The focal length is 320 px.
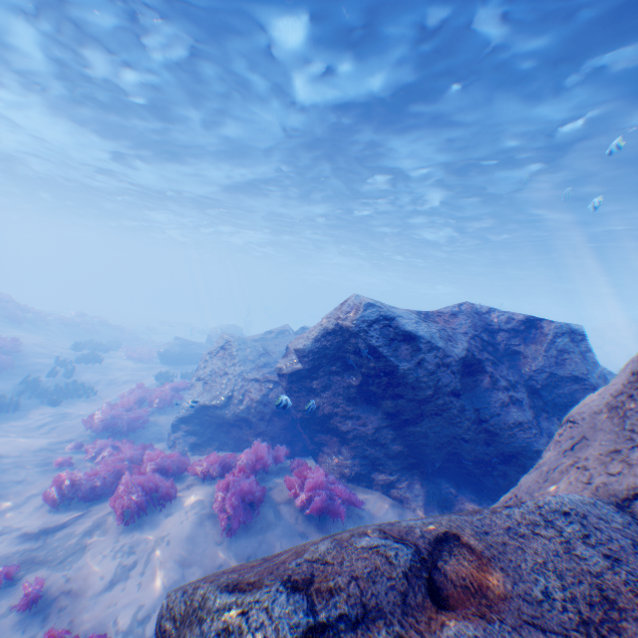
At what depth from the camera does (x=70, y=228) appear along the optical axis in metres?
56.0

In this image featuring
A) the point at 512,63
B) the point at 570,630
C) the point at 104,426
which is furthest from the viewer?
the point at 104,426

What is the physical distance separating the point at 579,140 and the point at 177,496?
1709 centimetres

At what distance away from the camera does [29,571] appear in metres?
5.09

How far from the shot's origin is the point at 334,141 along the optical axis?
1455 centimetres

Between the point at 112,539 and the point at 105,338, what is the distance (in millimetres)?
27415

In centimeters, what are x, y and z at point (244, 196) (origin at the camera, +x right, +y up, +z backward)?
(-565, 929, -2427)

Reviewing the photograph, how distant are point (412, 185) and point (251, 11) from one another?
456 inches

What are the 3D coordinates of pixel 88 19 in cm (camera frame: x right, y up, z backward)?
(-715, 928, -988)

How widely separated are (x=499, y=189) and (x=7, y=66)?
22.6m

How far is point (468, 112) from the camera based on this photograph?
11.3m

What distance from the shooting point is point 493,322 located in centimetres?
692

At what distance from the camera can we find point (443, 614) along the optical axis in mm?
2283

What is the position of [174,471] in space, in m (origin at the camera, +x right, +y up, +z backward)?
(-3.50, -3.70, -7.75)

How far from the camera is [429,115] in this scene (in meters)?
11.8

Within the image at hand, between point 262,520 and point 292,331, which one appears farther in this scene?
point 292,331

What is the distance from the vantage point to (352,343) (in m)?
6.50

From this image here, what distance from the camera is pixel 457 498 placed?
6.14 meters

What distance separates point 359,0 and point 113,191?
28526 millimetres

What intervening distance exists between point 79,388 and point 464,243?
1127 inches

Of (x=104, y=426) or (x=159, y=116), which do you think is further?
(x=159, y=116)

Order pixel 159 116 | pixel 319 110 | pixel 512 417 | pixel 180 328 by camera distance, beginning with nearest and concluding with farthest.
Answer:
pixel 512 417, pixel 319 110, pixel 159 116, pixel 180 328

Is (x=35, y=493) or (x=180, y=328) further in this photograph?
(x=180, y=328)
